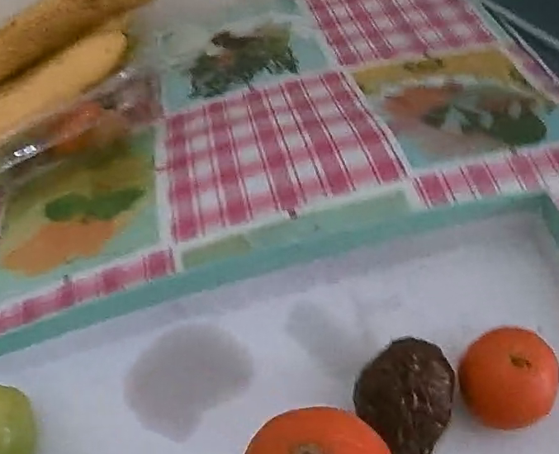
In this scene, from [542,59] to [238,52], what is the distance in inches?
8.75

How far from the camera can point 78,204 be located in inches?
11.53

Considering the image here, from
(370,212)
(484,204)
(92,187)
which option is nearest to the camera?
(484,204)

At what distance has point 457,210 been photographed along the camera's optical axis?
208mm

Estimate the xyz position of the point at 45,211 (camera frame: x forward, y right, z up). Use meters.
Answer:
(0.296, -0.146, 0.016)

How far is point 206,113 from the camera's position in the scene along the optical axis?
0.329m

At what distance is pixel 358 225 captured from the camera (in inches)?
8.22

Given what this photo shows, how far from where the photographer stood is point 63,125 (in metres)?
0.279

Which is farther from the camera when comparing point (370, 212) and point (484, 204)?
point (370, 212)

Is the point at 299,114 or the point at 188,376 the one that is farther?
the point at 299,114

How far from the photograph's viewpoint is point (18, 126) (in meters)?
0.275

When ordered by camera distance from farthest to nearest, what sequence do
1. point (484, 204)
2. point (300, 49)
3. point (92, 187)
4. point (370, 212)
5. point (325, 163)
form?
1. point (300, 49)
2. point (92, 187)
3. point (325, 163)
4. point (370, 212)
5. point (484, 204)

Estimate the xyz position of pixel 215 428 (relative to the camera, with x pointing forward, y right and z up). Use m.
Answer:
(0.194, -0.027, -0.081)

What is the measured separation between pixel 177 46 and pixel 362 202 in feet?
0.776

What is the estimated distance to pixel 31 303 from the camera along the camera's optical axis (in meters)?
0.251

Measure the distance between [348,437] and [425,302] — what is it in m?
0.123

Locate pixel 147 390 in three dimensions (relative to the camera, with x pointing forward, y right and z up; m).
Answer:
(0.210, -0.059, -0.070)

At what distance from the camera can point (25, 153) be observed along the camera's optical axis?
11.25 inches

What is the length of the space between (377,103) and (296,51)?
9.1 cm

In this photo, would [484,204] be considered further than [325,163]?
No

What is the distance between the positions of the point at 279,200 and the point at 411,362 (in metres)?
0.120

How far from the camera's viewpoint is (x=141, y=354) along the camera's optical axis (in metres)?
0.221

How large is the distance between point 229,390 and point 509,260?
0.457ft
